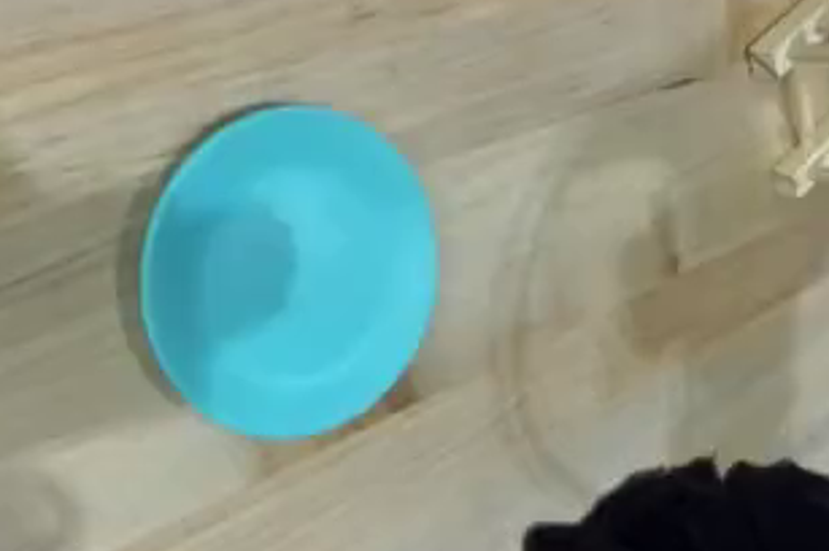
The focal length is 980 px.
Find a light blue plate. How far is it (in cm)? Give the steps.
Location: (292, 252)
Edges: (288, 106), (288, 436)
Size in pixels = 436 - 106 = 330 px
Actual size ≈ 11.3 cm
Distance = focal length · actual size / size in pixels = 980 · 11.3 / 330 = 33.6 cm
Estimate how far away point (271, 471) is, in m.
0.36
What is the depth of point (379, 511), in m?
0.40
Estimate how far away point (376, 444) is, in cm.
39.3
